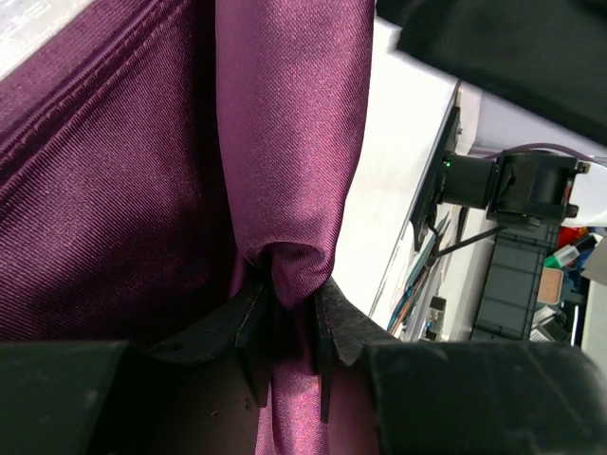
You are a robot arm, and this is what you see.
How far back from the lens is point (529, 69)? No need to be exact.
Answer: 8 cm
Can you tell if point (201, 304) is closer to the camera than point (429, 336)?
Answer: yep
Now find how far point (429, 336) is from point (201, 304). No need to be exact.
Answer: 93 cm
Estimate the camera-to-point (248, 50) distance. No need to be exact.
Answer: 9 cm
